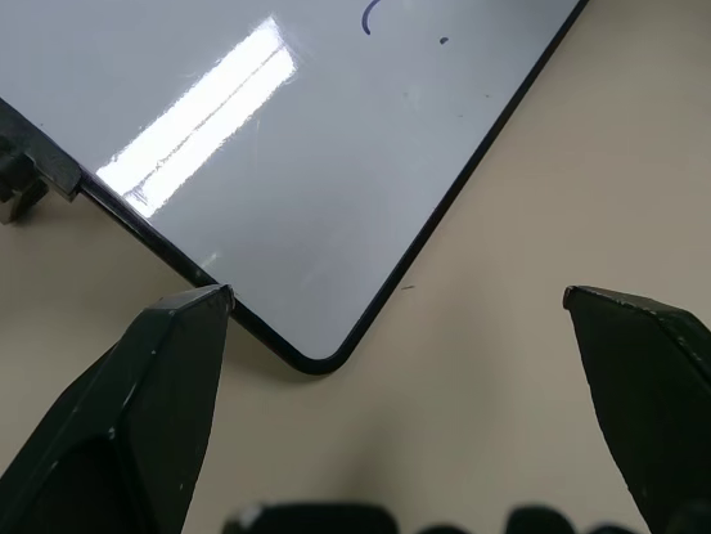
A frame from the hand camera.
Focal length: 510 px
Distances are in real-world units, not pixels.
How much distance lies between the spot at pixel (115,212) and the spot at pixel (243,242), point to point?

Approx. 3.7 centimetres

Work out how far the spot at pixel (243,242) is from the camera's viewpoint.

Approx. 15.3 centimetres

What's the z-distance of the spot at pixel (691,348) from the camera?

Approx. 6.9 centimetres

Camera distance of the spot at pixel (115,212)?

Approx. 14.2 centimetres

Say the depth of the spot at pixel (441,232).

Approx. 19.6 centimetres

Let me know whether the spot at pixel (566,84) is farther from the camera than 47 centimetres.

No

